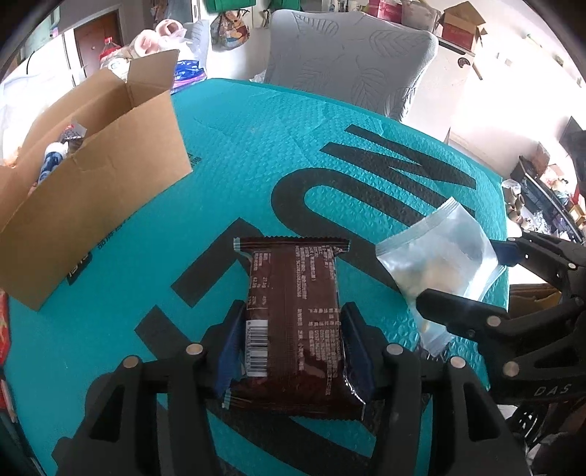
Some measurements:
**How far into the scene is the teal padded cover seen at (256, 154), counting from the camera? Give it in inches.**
8 in

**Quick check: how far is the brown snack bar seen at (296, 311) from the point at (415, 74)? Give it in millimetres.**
503 mm

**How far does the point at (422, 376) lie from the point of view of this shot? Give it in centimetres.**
6 cm

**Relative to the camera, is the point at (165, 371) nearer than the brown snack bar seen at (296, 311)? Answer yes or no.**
Yes

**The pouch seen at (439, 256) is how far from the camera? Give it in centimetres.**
12 cm

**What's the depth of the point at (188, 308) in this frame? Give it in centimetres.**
12 cm

